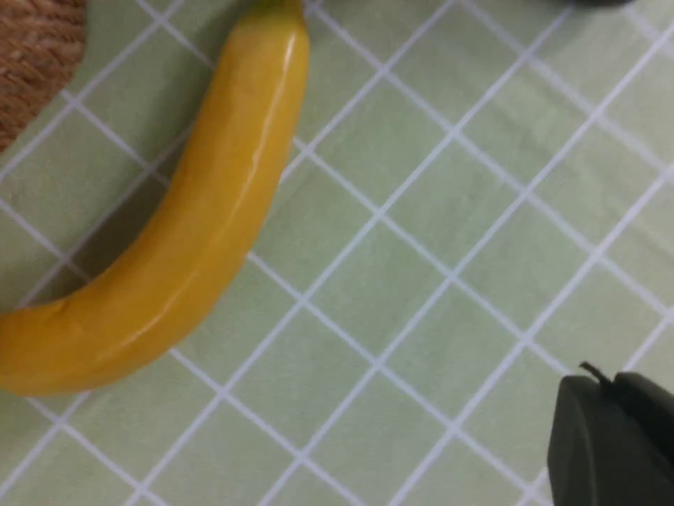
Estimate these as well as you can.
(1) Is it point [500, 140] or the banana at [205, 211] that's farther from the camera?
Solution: point [500, 140]
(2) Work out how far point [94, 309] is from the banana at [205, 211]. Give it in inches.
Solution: 1.8
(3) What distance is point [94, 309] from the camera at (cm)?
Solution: 20.5
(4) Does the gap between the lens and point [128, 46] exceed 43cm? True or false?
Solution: False
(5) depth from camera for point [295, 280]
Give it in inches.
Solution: 9.8
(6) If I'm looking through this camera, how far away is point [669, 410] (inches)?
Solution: 4.0
